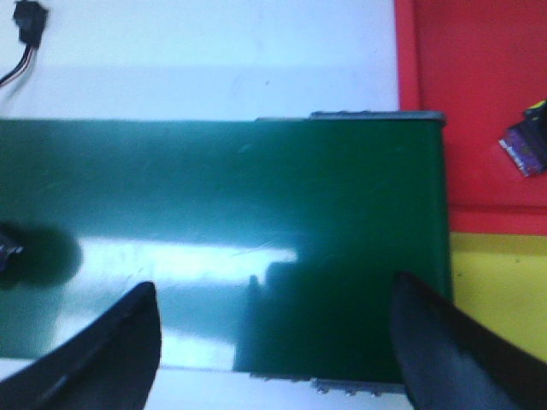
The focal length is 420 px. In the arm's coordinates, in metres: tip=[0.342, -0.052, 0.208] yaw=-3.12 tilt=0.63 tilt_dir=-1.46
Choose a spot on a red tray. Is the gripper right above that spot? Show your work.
Red tray: pixel (479, 102)
Spot straight below the gripper: (294, 310)
Offset right in the picture: about 0.140 m
Offset up in the picture: about 0.147 m
Picture right, in the arm's axes = (cos(yaw), sin(yaw)) = (cos(-3.12), sin(-3.12)) = (-1.000, -0.022)
Picture up, in the arm's axes = (-sin(yaw), cos(yaw)) = (0.022, -1.000)
Move = offset right * picture right + offset up * picture up = 0.140 * (-1.000, -0.022) + 0.147 * (0.022, -1.000) = (-0.137, -0.150) m
New position = tip + move = (0.342, -0.052) + (-0.137, -0.150) = (0.205, -0.202) m
Length of the move = sqrt((-0.137)^2 + (-0.150)^2) = 0.203 m
Lined up (within 0.02 m)? 0.203 >= 0.02, so no
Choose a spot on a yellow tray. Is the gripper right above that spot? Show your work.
Yellow tray: pixel (500, 291)
Spot straight below the gripper: (294, 310)
Offset right in the picture: about 0.137 m
Offset up in the picture: about 0.010 m
Picture right, in the arm's axes = (cos(yaw), sin(yaw)) = (cos(-3.12), sin(-3.12)) = (-1.000, -0.022)
Picture up, in the arm's axes = (-sin(yaw), cos(yaw)) = (0.022, -1.000)
Move = offset right * picture right + offset up * picture up = 0.137 * (-1.000, -0.022) + 0.010 * (0.022, -1.000) = (-0.137, -0.013) m
New position = tip + move = (0.342, -0.052) + (-0.137, -0.013) = (0.205, -0.065) m
Length of the move = sqrt((-0.137)^2 + (-0.013)^2) = 0.138 m
Lined up (within 0.02 m)? 0.138 >= 0.02, so no
